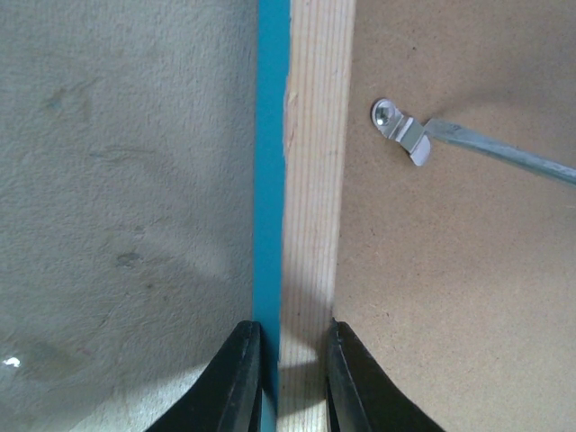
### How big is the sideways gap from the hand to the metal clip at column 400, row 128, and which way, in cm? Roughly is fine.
right by 3

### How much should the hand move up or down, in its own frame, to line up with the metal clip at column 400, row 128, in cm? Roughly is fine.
up by 5

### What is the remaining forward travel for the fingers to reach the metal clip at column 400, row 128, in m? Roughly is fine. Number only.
0.03

